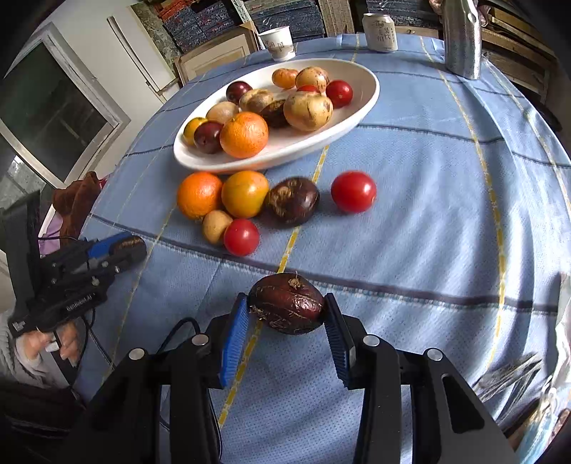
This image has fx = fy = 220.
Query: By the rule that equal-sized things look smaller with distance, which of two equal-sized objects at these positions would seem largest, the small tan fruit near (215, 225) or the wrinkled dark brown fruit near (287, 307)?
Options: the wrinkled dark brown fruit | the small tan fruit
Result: the wrinkled dark brown fruit
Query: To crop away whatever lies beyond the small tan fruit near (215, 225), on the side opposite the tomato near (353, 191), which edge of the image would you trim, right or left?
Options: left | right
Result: left
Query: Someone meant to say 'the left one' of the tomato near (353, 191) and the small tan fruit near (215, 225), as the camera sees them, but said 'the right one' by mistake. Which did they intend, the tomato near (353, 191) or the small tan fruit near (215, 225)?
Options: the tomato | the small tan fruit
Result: the small tan fruit
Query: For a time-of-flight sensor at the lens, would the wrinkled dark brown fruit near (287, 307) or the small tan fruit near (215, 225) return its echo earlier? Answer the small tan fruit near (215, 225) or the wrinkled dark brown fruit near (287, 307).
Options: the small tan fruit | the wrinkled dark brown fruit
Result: the wrinkled dark brown fruit
